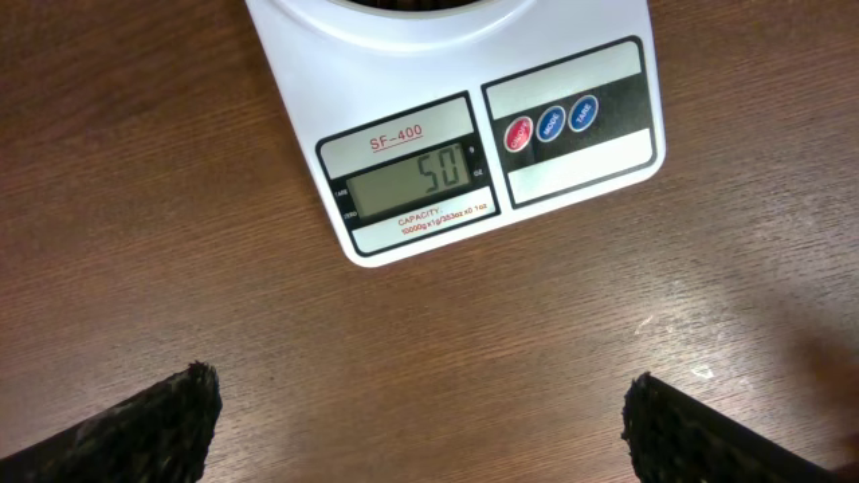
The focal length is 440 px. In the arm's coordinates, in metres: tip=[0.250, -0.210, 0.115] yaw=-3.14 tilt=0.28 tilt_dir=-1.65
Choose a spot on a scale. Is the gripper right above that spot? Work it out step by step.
Scale: pixel (475, 109)
Where the gripper would land: (422, 265)
Offset right in the picture ~ 0.021 m
Offset up in the picture ~ 0.073 m
Picture right, in the arm's axes = (cos(yaw), sin(yaw)) = (cos(-3.14), sin(-3.14)) = (-1.000, -0.002)
Picture up, in the arm's axes = (-sin(yaw), cos(yaw)) = (0.002, -1.000)
Move = offset right * picture right + offset up * picture up = 0.021 * (-1.000, -0.002) + 0.073 * (0.002, -1.000) = (-0.021, -0.073) m
Goal = tip + move = (0.250, -0.210) + (-0.021, -0.073) = (0.229, -0.283) m
Length of the move = sqrt((-0.021)**2 + (-0.073)**2) = 0.076 m
Lined up (within 0.02 m)? 0.076 >= 0.02, so no
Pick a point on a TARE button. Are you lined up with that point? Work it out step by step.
TARE button: pixel (520, 129)
Where the gripper would land: (422, 265)
Offset right in the picture ~ 0.041 m
Offset up in the picture ~ 0.065 m
Picture right, in the arm's axes = (cos(yaw), sin(yaw)) = (cos(-3.14), sin(-3.14)) = (-1.000, -0.002)
Picture up, in the arm's axes = (-sin(yaw), cos(yaw)) = (0.002, -1.000)
Move = offset right * picture right + offset up * picture up = 0.041 * (-1.000, -0.002) + 0.065 * (0.002, -1.000) = (-0.041, -0.065) m
Goal = tip + move = (0.250, -0.210) + (-0.041, -0.065) = (0.209, -0.275) m
Length of the move = sqrt((-0.041)**2 + (-0.065)**2) = 0.077 m
Lined up (within 0.02 m)? 0.077 >= 0.02, so no
